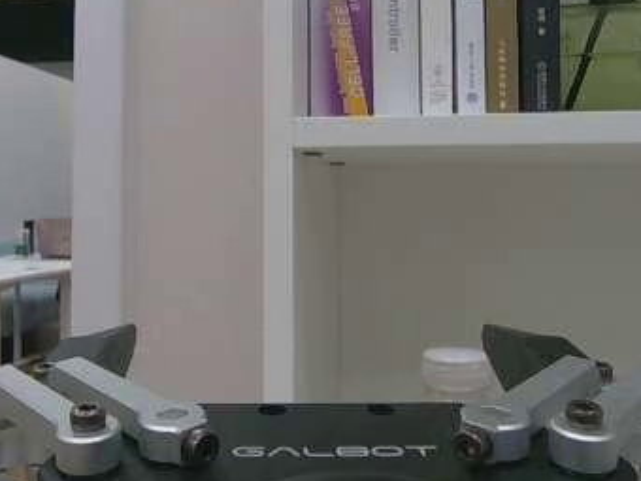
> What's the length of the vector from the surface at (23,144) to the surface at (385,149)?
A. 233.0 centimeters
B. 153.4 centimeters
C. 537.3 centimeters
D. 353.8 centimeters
C
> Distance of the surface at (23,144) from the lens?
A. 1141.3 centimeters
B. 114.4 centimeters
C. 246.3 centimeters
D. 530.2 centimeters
D
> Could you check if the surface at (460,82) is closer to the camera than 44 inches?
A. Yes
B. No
A
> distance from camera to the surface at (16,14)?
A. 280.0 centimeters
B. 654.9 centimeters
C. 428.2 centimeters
B
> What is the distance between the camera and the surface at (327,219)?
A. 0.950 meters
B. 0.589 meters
B
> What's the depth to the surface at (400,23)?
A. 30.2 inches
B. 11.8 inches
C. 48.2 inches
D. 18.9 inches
D
